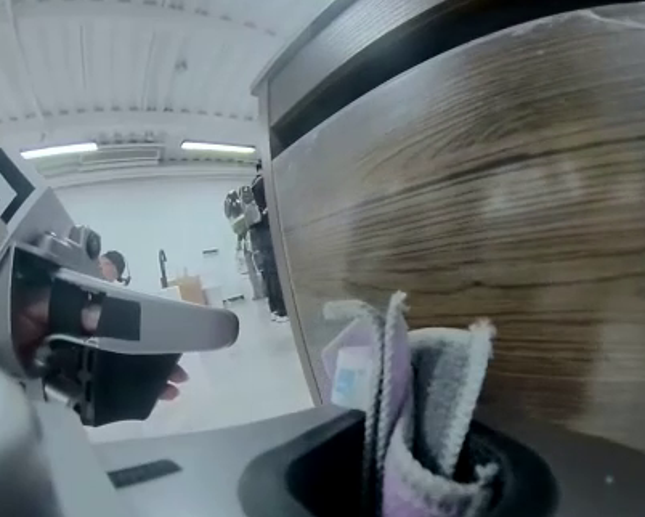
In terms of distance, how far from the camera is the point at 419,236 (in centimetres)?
10.9

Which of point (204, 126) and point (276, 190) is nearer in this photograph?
point (276, 190)

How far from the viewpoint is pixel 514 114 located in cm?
6.7

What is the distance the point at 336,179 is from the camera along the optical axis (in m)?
0.15

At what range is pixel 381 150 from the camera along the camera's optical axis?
4.76 inches

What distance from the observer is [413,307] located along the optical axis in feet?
0.39

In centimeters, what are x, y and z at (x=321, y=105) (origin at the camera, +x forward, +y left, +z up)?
(16.1, 0.6, 10.8)

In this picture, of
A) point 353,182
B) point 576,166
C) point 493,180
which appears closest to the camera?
point 576,166

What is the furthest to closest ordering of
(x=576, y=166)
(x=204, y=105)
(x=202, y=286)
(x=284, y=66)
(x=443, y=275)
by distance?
(x=202, y=286) → (x=204, y=105) → (x=284, y=66) → (x=443, y=275) → (x=576, y=166)

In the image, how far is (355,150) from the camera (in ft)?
0.44

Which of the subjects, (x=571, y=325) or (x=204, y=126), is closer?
(x=571, y=325)

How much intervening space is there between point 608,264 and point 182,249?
518.2 centimetres

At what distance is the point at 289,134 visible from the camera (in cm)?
19.4

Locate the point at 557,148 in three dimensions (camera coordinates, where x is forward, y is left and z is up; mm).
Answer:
(57, -81, 43)

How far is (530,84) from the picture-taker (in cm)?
6.0

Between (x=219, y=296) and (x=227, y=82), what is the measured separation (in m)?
3.24

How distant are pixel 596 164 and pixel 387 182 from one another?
9.4cm

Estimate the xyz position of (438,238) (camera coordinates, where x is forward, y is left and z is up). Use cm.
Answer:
(10.1, -5.2, 1.0)

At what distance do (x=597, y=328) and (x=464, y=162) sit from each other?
0.09 m

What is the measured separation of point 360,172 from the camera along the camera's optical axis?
5.28 inches

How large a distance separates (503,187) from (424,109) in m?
0.05

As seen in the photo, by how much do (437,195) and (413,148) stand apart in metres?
0.03

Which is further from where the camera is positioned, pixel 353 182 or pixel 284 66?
pixel 284 66
